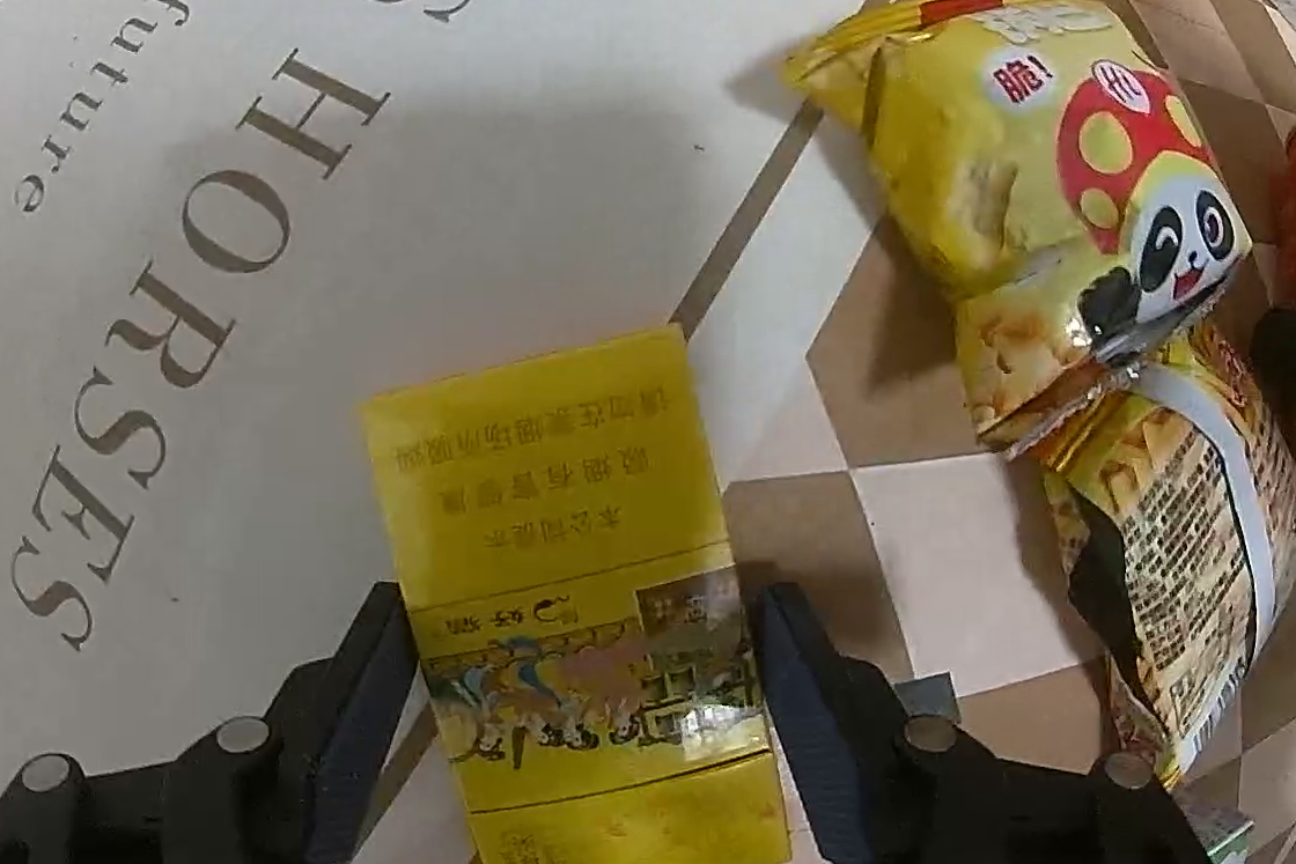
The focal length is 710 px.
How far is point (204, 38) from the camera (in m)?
0.108
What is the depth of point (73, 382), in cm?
10.1
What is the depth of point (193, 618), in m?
0.099
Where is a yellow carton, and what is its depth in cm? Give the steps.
Position in the image: (549, 494)
Edges: (423, 667), (738, 592)
Apparent span = sqrt((738 - 423)**2 + (667 - 592)**2) = 324 px
Actual span ~ 4.8 cm
Depth = focal length * actual span / apparent span = 710 * 4.8 / 324 = 10.5 cm
